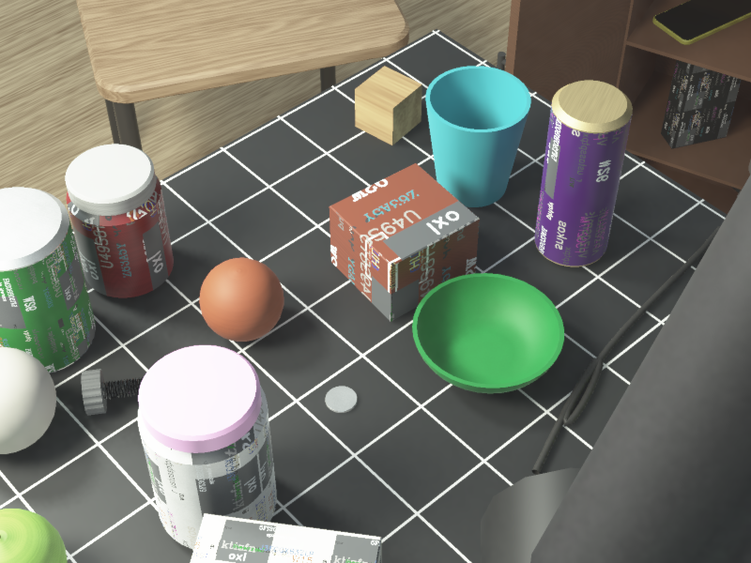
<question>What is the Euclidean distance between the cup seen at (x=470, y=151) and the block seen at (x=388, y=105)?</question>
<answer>About 104mm, straight-line.</answer>
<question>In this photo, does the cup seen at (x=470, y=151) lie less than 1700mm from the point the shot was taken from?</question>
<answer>yep</answer>
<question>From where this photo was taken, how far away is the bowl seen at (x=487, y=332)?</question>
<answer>866mm.</answer>
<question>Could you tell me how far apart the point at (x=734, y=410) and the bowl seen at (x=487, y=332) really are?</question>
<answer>About 433mm, straight-line.</answer>
